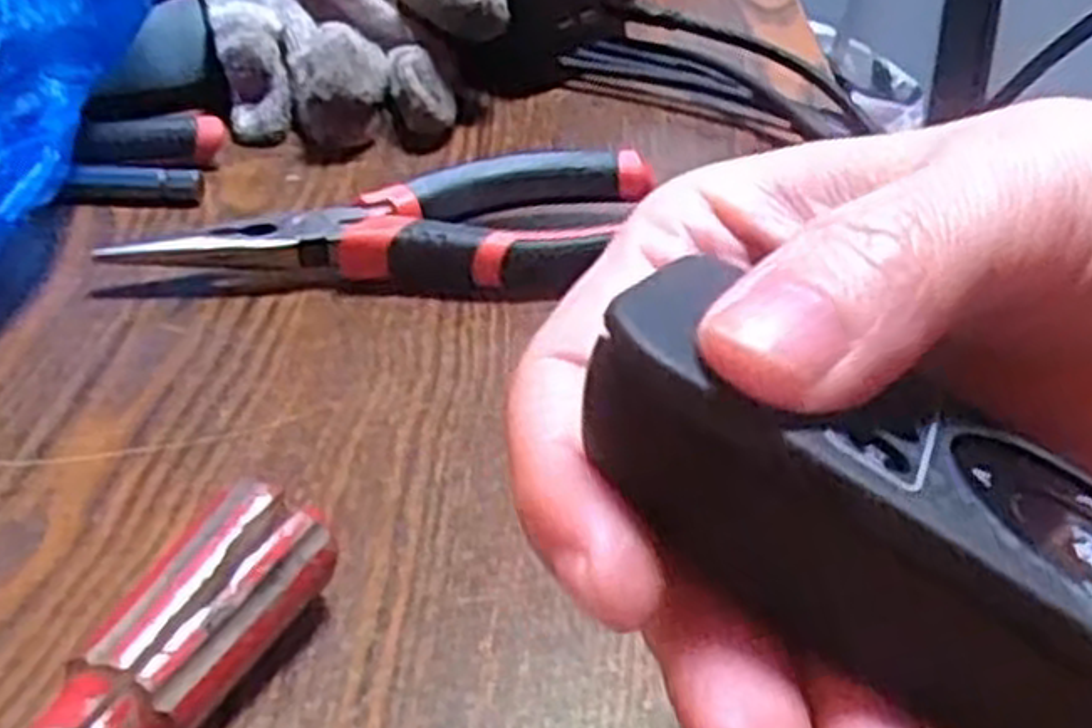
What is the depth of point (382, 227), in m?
0.347
